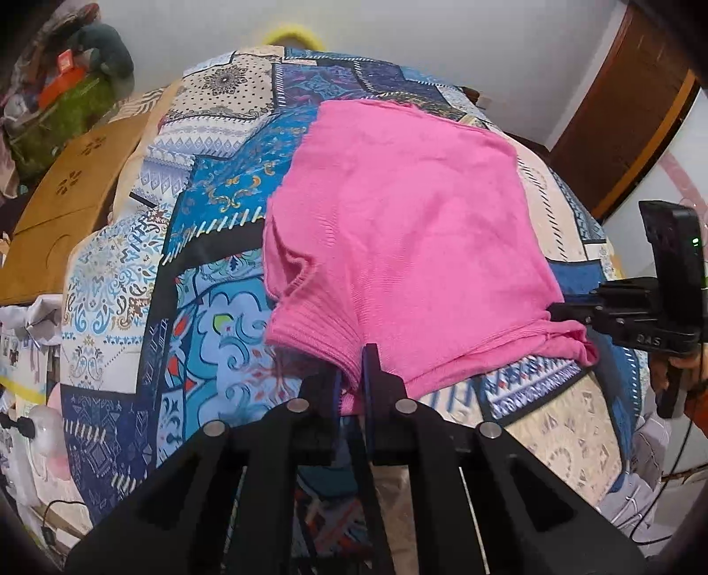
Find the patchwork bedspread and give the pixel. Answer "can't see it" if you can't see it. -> (133, 282)
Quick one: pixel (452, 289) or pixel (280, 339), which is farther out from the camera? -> pixel (452, 289)
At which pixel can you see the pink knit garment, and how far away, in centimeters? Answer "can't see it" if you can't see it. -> (412, 229), 18cm
